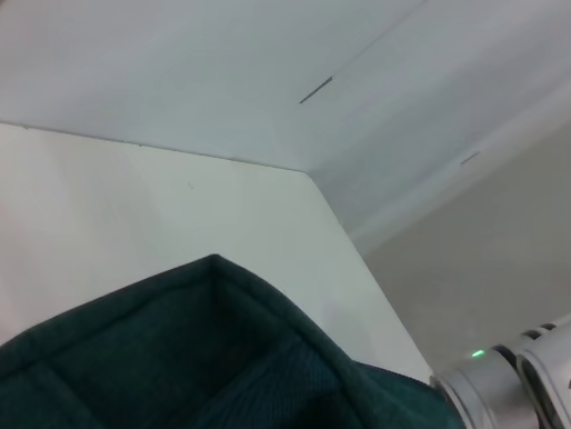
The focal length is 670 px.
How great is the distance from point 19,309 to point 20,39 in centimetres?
16.4

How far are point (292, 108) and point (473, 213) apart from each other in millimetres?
954

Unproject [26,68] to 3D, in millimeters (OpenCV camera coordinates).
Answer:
(-169, -95, 437)

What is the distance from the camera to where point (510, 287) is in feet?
5.105

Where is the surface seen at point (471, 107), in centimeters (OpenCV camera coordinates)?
(27.6, -16.0, 102.3)

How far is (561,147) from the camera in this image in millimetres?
1476

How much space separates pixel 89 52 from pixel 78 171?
0.346 ft

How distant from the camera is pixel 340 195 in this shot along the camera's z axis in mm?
1116

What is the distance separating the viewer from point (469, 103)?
998 millimetres

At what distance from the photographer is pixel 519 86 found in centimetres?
103.9

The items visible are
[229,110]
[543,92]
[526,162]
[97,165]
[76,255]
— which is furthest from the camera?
[526,162]

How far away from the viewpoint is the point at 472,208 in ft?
5.105

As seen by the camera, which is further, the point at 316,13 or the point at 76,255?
the point at 316,13

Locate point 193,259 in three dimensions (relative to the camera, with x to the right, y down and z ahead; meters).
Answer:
(-0.080, 0.039, 0.585)

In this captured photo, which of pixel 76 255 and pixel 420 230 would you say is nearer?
pixel 76 255

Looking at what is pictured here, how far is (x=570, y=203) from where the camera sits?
1.488 metres

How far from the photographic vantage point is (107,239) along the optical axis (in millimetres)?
505

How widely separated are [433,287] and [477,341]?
0.514 feet

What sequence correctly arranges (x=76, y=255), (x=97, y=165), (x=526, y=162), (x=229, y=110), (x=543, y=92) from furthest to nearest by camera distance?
(x=526, y=162)
(x=543, y=92)
(x=229, y=110)
(x=97, y=165)
(x=76, y=255)

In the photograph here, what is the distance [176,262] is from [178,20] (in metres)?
0.198

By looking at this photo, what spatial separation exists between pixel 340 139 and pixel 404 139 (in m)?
0.171

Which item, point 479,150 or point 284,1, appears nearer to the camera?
point 284,1

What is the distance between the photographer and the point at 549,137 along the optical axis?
4.859ft
